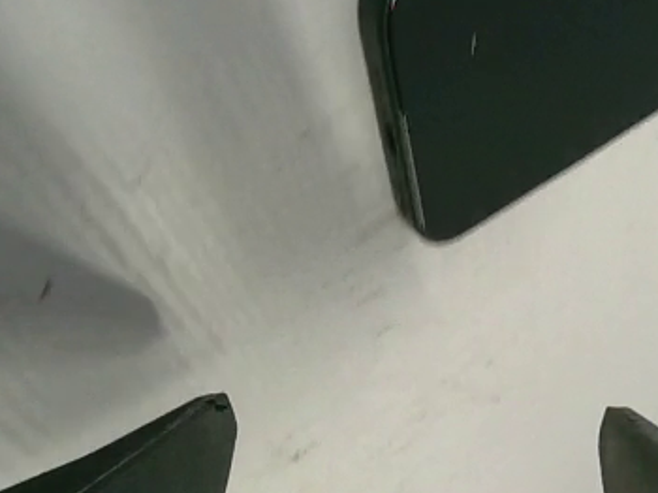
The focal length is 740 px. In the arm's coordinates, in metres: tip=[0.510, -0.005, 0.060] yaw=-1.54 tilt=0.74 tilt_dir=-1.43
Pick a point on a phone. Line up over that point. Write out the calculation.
Phone: pixel (548, 15)
Where the gripper would land: (298, 310)
Gap right in the picture ≈ 0.066 m
Gap up in the picture ≈ 0.053 m
Picture right, in the arm's axes = (cos(yaw), sin(yaw)) = (cos(-1.54), sin(-1.54)) = (0.031, -1.000)
Picture up, in the arm's axes = (-sin(yaw), cos(yaw)) = (1.000, 0.031)
Move = gap right × picture right + gap up × picture up = 0.066 × (0.031, -1.000) + 0.053 × (1.000, 0.031) = (0.055, -0.064) m
Target = tip + move = (0.510, -0.005) + (0.055, -0.064) = (0.565, -0.069) m
Distance to move = √(0.055² + (-0.064)²) = 0.084 m
Already lined up (within 0.02 m)? 0.084 ≥ 0.02, so no
